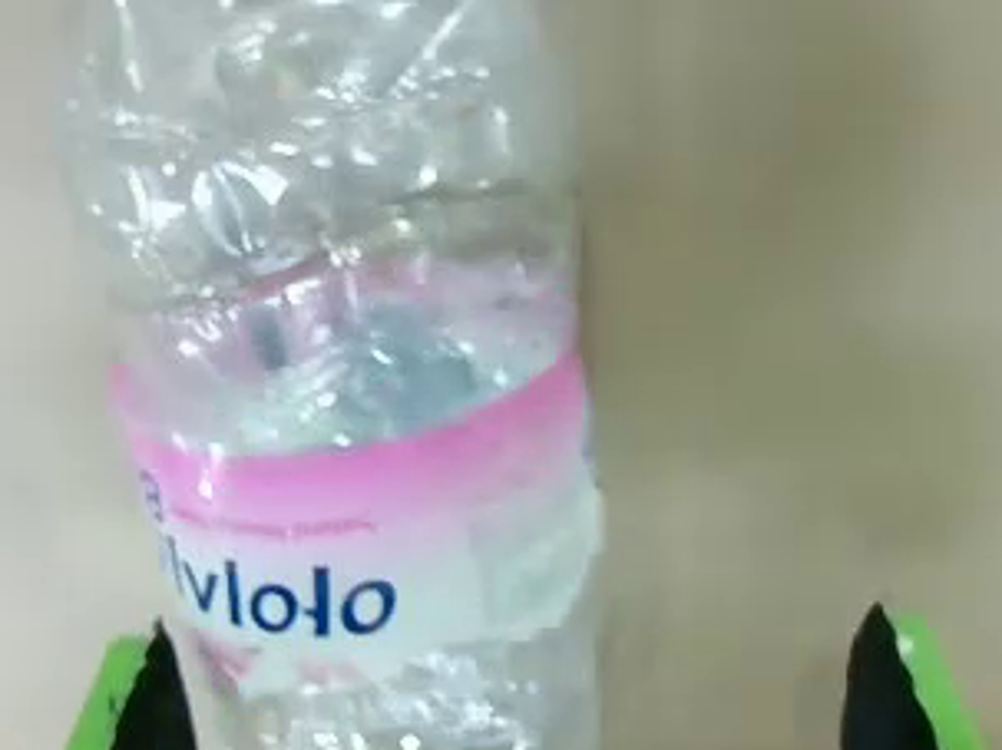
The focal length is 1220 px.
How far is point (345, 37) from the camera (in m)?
0.112
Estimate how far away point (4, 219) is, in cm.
16.6
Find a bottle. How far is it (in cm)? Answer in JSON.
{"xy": [315, 97], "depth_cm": 11.3}
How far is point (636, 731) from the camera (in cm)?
19.0
